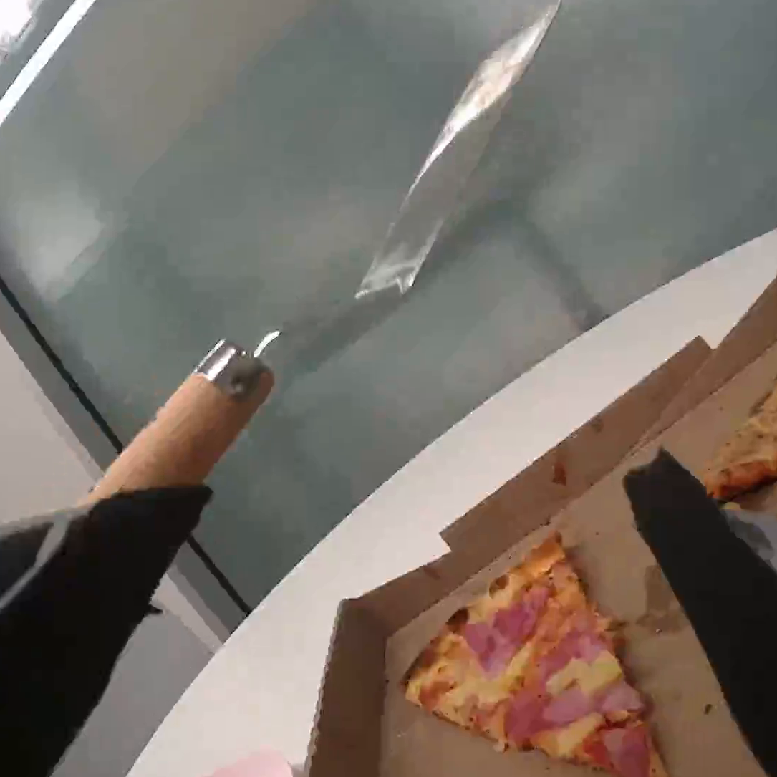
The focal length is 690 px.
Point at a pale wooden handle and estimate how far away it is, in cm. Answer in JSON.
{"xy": [200, 422], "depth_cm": 18.6}
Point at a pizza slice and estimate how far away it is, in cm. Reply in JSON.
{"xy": [525, 668], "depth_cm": 34.0}
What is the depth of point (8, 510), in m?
1.491
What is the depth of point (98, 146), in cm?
124.1
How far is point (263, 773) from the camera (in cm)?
41.4
